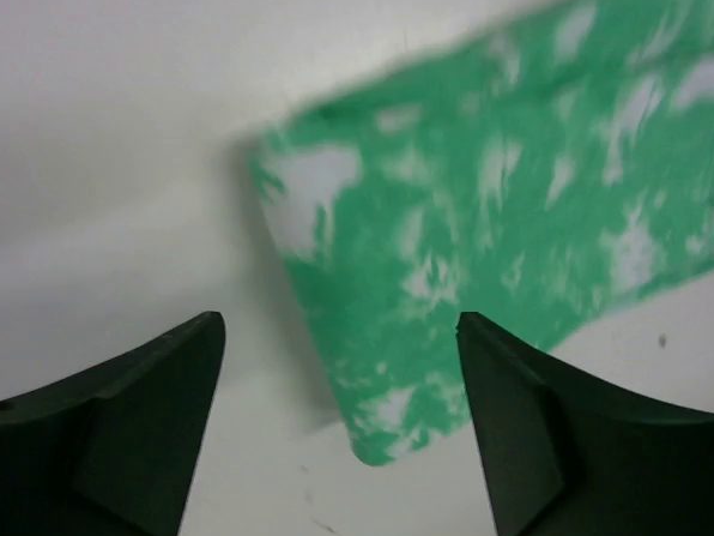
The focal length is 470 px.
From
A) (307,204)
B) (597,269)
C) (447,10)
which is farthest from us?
(597,269)

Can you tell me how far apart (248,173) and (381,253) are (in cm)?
8.6

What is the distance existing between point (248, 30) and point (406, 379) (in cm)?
19.6

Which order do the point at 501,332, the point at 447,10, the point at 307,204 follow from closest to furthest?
1. the point at 501,332
2. the point at 307,204
3. the point at 447,10

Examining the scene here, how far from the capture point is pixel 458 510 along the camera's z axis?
0.35 metres

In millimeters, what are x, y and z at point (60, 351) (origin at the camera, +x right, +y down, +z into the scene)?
(-155, 44, 243)

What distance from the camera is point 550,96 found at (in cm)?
27.1

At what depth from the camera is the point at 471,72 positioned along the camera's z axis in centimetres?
25.8

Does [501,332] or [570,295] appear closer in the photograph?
[501,332]

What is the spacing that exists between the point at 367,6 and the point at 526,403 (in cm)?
23.2

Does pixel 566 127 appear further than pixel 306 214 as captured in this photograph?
Yes

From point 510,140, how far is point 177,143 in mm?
176

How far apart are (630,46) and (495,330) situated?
0.25 metres

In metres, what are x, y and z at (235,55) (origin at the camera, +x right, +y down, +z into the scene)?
(-0.062, -0.108, 0.237)

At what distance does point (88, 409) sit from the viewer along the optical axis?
7.7 cm

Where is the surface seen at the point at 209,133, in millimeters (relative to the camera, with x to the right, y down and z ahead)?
(-76, -69, 241)

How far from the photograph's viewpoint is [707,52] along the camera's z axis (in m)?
0.29

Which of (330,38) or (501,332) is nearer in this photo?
(501,332)

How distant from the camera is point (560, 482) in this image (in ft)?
0.25

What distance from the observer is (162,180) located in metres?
0.24

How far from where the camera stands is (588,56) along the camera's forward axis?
275 millimetres

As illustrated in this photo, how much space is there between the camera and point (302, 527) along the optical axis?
0.31 meters

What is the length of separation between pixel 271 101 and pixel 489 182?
12.4 cm
